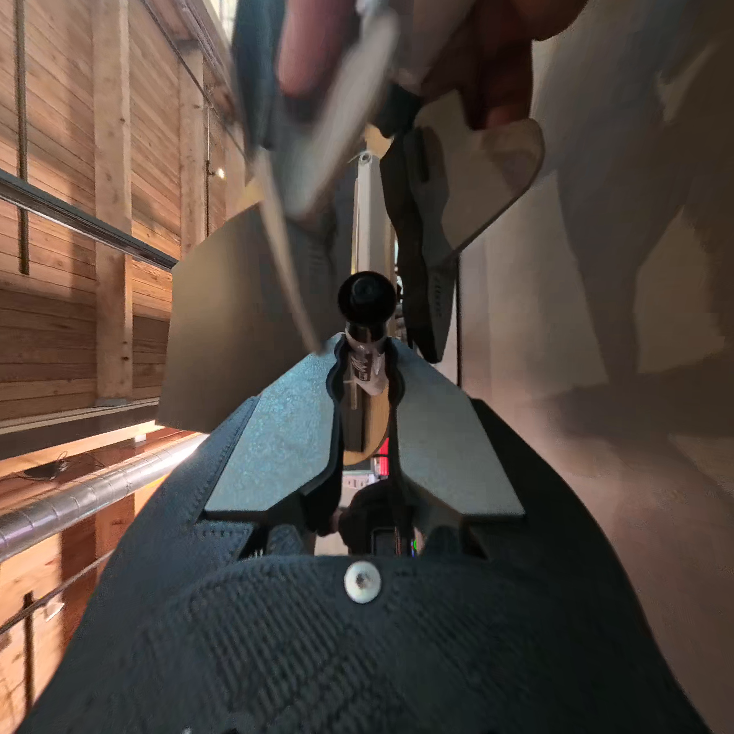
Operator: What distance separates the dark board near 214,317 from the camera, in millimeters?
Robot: The camera is 430 mm from the dark board near 214,317.
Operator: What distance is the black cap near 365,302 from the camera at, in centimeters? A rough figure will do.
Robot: About 9 cm from the camera.
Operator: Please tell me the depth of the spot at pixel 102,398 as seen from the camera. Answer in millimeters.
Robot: 2837 mm.
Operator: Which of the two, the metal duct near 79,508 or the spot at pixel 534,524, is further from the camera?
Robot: The farther one is the metal duct near 79,508.
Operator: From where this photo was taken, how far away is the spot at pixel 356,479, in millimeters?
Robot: The camera is 2183 mm from the spot at pixel 356,479.
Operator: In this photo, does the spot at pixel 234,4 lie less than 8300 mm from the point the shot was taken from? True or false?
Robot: True
